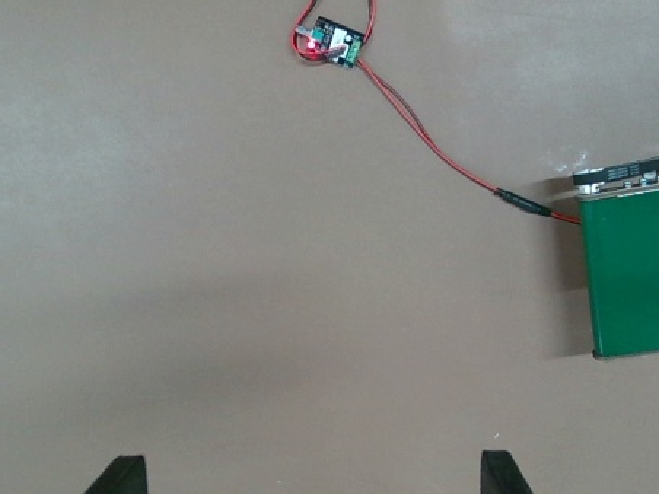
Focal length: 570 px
**Question:** What depth would a depth sensor at the camera report for the point at <414, 142>? [meters] Round it. Just the number.
**Answer:** 0.57

**Question:** What depth would a depth sensor at the camera report for the point at <57, 407>? [meters] Round it. Just the number.
**Answer:** 0.65

**Question:** What depth would a depth sensor at the camera report for the point at <223, 410>? [meters] Round it. Just the number.
**Answer:** 0.63

**Question:** What depth would a depth sensor at the camera report for the point at <142, 165>? [meters] Round it. Just the number.
**Answer:** 0.59

**Question:** What depth would a depth sensor at the camera report for the point at <524, 263>? [meters] Round it. Just the number.
**Answer:** 0.58

